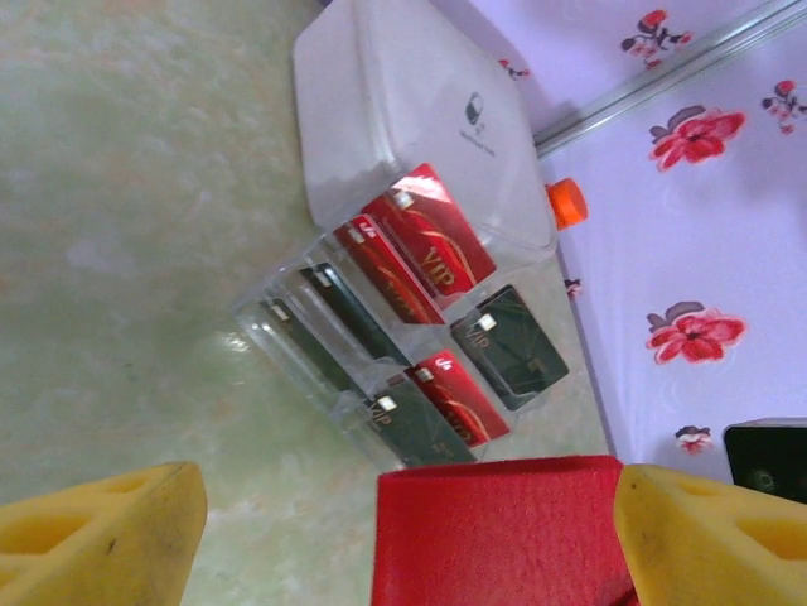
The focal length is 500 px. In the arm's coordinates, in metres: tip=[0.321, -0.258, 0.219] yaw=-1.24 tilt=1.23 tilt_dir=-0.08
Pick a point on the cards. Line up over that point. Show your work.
Cards: at (423, 246)
Going straight down, the gripper lands at: (66, 525)
Error right in the image ≈ 0.132 m
Error up in the image ≈ 0.179 m
Image right, in the arm's axes = (cos(yaw), sin(yaw)) = (cos(-1.24), sin(-1.24)) = (0.325, -0.946)
Image up, in the arm's axes = (-sin(yaw), cos(yaw)) = (0.946, 0.325)
Move = error right * image right + error up * image up = 0.132 * (0.325, -0.946) + 0.179 * (0.946, 0.325) = (0.212, -0.067) m
New position = tip + move = (0.321, -0.258) + (0.212, -0.067) = (0.533, -0.325) m
Length of the move = sqrt(0.212^2 + (-0.067)^2) = 0.222 m
Lined up to begin with (within 0.02 m)? 0.222 >= 0.02, so no
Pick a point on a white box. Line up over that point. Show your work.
White box: at (380, 102)
Going straight down, the gripper lands at: (66, 525)
Error right in the image ≈ 0.081 m
Error up in the image ≈ 0.272 m
Image right, in the arm's axes = (cos(yaw), sin(yaw)) = (cos(-1.24), sin(-1.24)) = (0.325, -0.946)
Image up, in the arm's axes = (-sin(yaw), cos(yaw)) = (0.946, 0.325)
Move = error right * image right + error up * image up = 0.081 * (0.325, -0.946) + 0.272 * (0.946, 0.325) = (0.284, 0.012) m
New position = tip + move = (0.321, -0.258) + (0.284, 0.012) = (0.605, -0.246) m
Length of the move = sqrt(0.284^2 + 0.012^2) = 0.284 m
Lined up to begin with (within 0.02 m)? 0.284 >= 0.02, so no
